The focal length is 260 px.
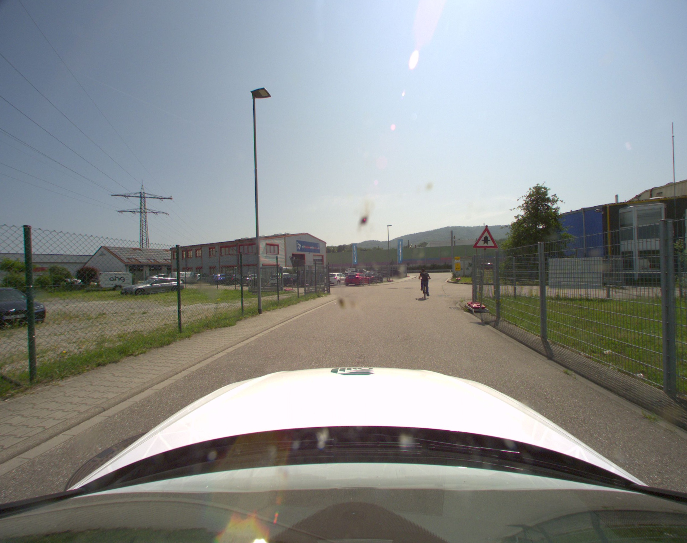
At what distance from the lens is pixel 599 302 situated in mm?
10642

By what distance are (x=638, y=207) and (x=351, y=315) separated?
1047 inches

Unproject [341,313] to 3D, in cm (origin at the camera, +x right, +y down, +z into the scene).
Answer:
(-24, 151, 908)

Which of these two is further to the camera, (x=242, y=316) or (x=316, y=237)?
(x=316, y=237)

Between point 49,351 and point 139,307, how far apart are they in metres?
9.87

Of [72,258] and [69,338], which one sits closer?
[69,338]

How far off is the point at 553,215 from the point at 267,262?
36711 millimetres

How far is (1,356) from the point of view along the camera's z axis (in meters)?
6.09

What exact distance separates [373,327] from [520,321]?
4027mm

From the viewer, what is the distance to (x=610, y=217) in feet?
71.5

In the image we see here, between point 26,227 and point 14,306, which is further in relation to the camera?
point 14,306

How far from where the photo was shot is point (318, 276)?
55.5 ft

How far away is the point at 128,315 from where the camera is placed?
1215 cm

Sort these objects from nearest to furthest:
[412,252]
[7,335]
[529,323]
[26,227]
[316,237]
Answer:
[26,227] → [529,323] → [7,335] → [316,237] → [412,252]

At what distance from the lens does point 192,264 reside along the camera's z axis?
46.0 m

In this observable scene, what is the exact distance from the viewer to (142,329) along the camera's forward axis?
8845 millimetres

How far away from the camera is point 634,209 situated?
67.4ft

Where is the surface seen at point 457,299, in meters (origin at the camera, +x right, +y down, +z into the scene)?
(5.49, 1.47, 12.93)

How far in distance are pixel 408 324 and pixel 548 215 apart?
84.6 feet

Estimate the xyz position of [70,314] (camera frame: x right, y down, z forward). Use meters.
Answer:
(-12.53, 1.99, 11.60)

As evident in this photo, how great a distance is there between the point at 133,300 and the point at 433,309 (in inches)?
825

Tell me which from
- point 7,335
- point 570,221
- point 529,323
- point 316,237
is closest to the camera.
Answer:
point 529,323

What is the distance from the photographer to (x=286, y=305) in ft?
35.3
